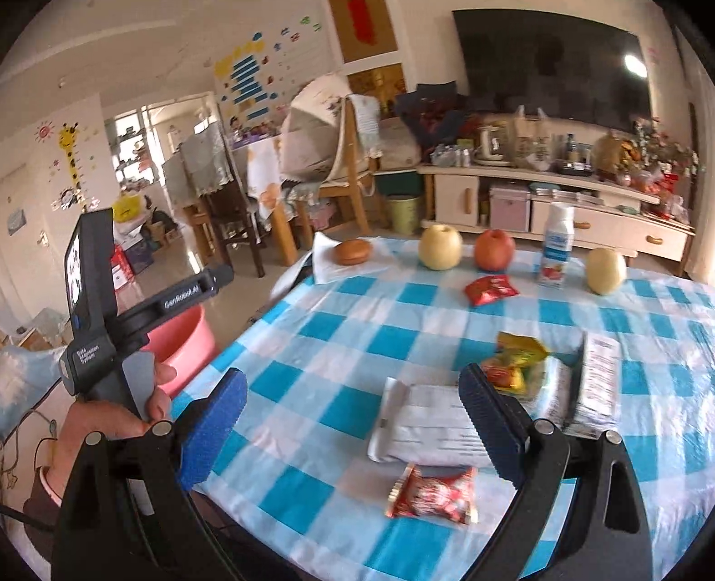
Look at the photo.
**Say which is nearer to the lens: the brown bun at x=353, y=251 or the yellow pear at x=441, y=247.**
yellow pear

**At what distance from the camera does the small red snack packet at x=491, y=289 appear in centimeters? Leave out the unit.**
37

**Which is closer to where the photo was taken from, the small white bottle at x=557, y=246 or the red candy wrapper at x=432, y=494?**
red candy wrapper

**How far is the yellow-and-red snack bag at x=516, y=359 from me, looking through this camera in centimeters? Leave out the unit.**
24

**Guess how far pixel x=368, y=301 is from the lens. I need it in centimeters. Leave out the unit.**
43

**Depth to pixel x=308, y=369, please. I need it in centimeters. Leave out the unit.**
33

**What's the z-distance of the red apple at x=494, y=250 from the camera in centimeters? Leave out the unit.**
42

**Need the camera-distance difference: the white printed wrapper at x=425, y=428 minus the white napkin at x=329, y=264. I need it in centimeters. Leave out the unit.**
-34

